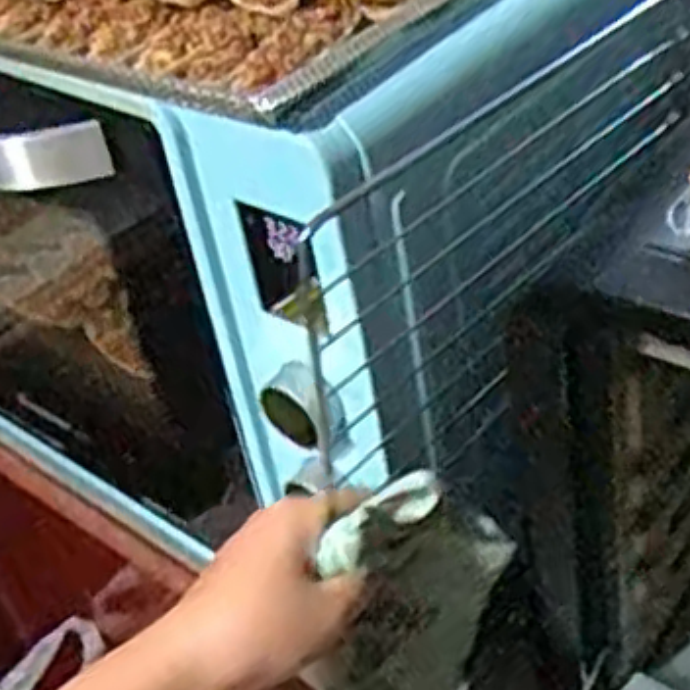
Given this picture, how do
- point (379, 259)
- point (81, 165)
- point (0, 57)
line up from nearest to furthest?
point (379, 259)
point (81, 165)
point (0, 57)

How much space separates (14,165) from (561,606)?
372 mm

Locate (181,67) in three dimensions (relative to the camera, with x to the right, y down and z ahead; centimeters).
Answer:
(-7.8, -13.3, 53.4)

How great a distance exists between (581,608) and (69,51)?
1.332 ft

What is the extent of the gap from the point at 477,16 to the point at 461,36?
0.019 m

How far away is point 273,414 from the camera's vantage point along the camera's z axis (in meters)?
0.612

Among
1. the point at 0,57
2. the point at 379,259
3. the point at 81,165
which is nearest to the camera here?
the point at 379,259

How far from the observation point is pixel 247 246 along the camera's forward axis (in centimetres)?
57.6

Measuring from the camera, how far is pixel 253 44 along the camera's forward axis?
51.8cm

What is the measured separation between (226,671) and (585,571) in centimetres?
22.7

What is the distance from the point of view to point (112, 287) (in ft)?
3.195

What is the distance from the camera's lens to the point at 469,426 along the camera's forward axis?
56.9 centimetres

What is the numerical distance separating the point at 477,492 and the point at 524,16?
0.810 feet

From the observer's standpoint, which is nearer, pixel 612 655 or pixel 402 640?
pixel 402 640

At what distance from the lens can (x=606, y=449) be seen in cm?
58.2

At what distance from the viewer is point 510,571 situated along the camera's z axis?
596 millimetres

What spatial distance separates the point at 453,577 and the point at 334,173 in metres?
0.212

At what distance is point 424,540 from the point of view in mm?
563

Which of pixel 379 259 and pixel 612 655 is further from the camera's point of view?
pixel 612 655

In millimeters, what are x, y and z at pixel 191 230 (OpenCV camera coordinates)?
(-80, -61, 593)

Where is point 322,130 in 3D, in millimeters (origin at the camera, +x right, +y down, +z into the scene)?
(-10, -95, 494)

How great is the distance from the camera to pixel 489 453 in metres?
0.574

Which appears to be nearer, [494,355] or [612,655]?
[494,355]
